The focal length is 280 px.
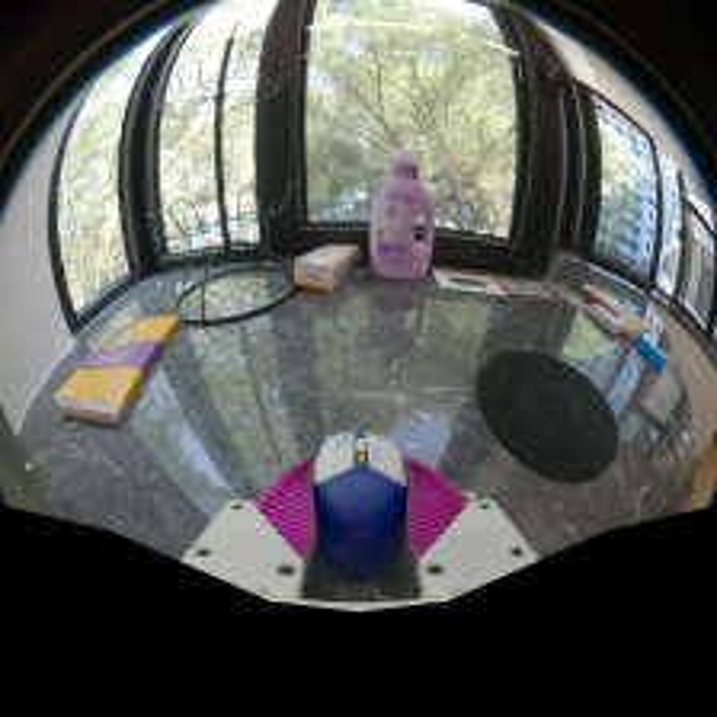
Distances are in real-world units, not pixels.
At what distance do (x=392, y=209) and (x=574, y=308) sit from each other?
0.479 m

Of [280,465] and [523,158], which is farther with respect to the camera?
[523,158]

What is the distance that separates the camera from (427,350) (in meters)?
0.359

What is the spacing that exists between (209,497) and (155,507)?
0.196 ft

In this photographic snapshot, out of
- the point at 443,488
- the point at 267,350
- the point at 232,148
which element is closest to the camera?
the point at 443,488

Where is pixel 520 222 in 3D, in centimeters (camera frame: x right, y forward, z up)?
(40.3, 55.4, 33.8)

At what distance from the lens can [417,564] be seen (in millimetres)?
66

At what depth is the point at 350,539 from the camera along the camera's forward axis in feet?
0.360

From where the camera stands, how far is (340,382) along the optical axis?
308 millimetres

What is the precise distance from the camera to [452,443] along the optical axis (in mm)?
240

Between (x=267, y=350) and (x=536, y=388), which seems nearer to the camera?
(x=536, y=388)

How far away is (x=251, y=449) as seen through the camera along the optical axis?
0.758ft

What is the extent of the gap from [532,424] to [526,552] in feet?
0.763

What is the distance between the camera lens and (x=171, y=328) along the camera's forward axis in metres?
0.379

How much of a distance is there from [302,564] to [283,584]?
1.1 cm

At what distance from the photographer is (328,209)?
0.621 m

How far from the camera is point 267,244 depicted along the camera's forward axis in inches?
24.73

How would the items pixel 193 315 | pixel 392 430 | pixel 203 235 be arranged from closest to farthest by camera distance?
pixel 392 430
pixel 193 315
pixel 203 235

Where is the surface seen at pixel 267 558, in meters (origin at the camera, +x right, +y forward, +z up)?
(-0.028, 0.066, -0.062)

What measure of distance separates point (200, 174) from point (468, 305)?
0.764 meters

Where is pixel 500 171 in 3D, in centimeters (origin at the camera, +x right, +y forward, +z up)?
(35.8, 51.6, 46.9)

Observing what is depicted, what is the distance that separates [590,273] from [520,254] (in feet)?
2.124

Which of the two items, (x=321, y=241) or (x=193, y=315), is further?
(x=321, y=241)
